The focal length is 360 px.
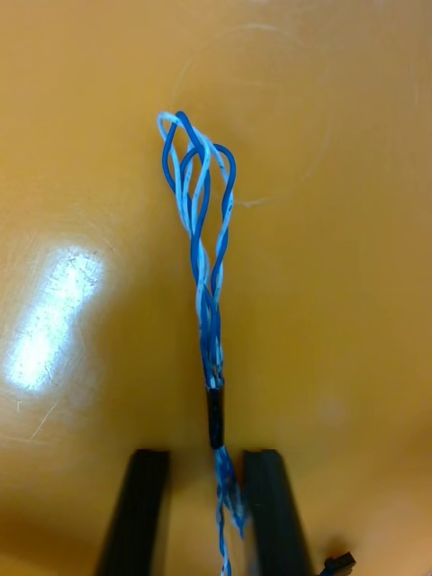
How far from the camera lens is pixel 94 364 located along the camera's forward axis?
3.55 inches

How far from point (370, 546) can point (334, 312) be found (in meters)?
0.086

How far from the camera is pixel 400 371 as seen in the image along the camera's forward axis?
92 mm

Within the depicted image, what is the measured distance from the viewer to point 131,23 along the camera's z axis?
6.6 cm

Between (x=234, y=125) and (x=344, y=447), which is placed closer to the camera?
(x=234, y=125)

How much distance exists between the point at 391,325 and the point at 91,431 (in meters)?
0.084

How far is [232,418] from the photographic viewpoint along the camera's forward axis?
96 mm

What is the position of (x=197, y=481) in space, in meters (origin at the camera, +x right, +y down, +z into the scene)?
(-0.003, 0.057, 0.103)

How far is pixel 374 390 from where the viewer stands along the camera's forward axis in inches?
3.68

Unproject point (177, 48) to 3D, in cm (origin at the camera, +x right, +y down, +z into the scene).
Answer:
(-0.6, -4.6, 6.8)

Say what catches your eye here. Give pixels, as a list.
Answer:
- blue-white cable (200, 207)

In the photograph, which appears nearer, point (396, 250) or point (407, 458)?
point (396, 250)

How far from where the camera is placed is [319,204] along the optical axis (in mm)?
78

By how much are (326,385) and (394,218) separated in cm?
4.5

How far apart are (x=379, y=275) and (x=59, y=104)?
7.9 cm

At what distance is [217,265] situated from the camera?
8.1cm

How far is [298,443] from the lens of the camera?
0.099 metres
